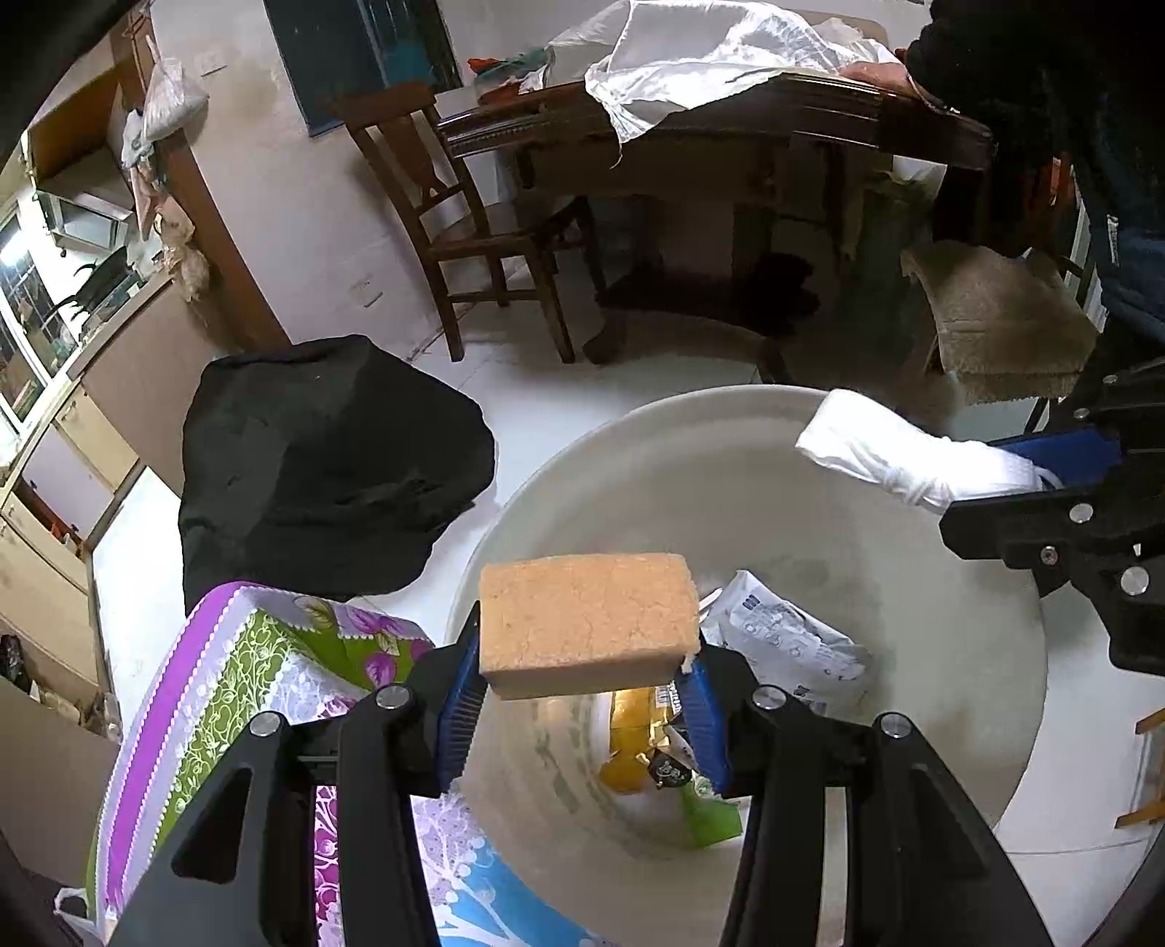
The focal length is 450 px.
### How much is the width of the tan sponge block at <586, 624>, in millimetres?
roughly 32 mm

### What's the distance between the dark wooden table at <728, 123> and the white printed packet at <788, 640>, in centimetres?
That's roughly 50.4 cm.

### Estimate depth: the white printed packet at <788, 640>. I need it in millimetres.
276 mm, roughly.

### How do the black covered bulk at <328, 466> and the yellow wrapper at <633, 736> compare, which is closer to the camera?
Should be the yellow wrapper.

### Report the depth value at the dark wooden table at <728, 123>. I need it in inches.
Its depth is about 13.2 in.

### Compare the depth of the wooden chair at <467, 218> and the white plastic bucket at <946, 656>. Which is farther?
Farther: the wooden chair

